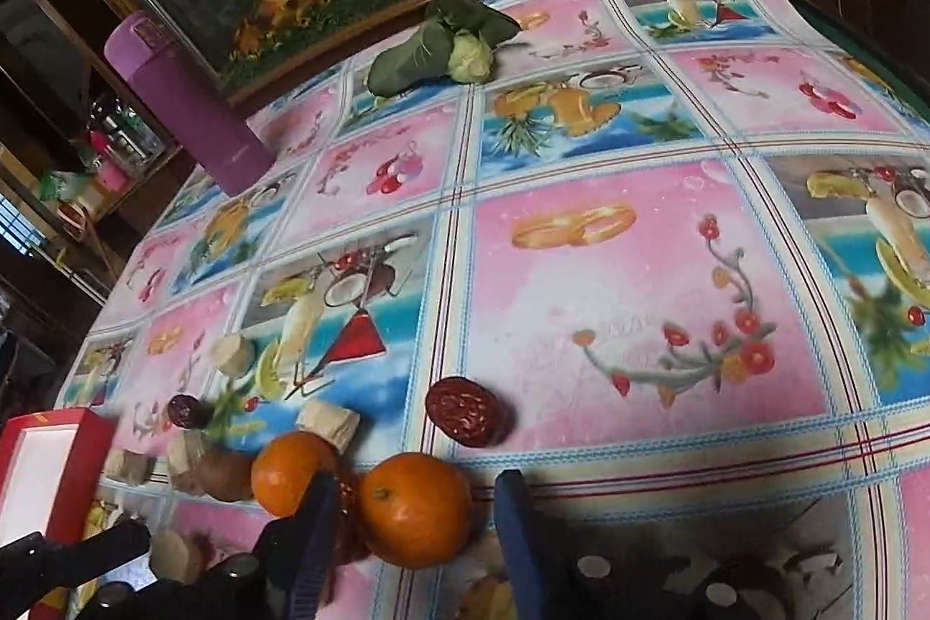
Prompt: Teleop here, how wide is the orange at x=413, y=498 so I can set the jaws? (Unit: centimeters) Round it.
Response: 3 centimeters

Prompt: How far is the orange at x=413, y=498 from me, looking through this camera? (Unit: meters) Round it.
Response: 0.11 meters

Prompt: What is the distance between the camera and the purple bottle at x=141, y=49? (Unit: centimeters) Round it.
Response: 25 centimeters

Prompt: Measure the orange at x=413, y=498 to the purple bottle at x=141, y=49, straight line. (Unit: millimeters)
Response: 418 millimeters

